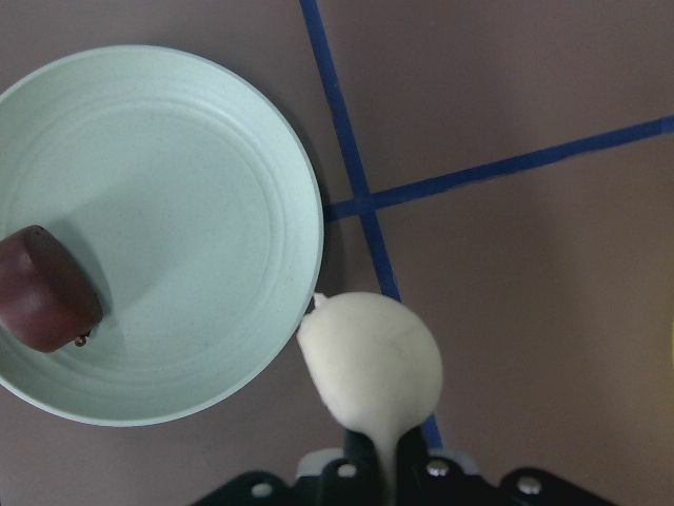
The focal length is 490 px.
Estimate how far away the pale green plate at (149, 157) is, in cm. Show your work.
Real size ≈ 19.4 cm
Edge pixels: (161, 47), (161, 421)
Apparent size = 421 - 47 = 374 px
Depth = focal length × real size / apparent size = 490 × 19.4 / 374 = 25.4 cm
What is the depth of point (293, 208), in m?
0.268
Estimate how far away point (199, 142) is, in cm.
27.9
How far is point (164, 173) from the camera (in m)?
0.277
